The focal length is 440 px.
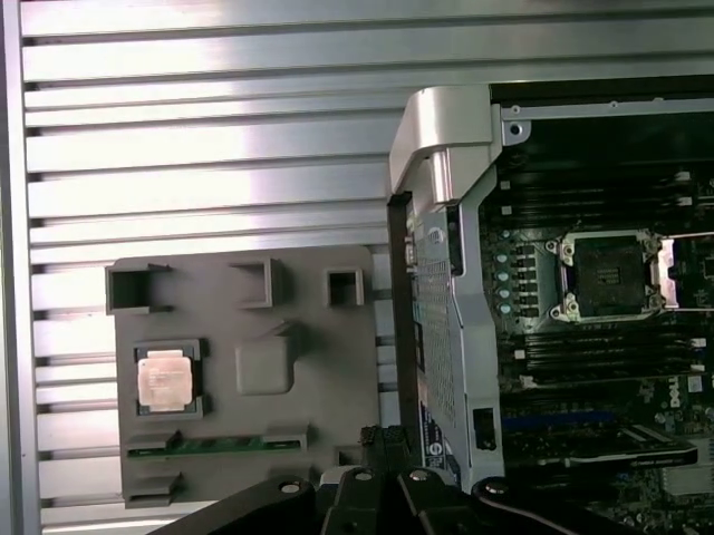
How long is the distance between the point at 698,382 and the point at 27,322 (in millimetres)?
571

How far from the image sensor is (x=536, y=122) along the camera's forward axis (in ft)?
0.723

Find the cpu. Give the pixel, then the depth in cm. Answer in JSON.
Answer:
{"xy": [165, 379], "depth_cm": 35.6}

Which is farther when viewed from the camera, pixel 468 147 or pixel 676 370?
pixel 676 370

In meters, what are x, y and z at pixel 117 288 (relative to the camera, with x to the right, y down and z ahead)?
(-0.184, 0.013, 0.342)

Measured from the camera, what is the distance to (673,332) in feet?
1.195

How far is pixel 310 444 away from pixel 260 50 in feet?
1.125

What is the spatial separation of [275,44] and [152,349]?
0.282 m

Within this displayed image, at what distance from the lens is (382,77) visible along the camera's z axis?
0.388m

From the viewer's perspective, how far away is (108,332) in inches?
14.85

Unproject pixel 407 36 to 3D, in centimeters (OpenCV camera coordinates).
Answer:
(4.7, -20.9, 39.0)

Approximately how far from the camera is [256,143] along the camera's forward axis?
1.259ft

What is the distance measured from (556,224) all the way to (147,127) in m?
0.358

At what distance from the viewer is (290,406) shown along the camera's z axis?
0.372 metres

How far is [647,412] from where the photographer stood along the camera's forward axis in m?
0.364

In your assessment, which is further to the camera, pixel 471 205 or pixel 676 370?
pixel 676 370

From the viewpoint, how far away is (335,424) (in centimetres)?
37.3

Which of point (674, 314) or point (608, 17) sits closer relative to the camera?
point (674, 314)
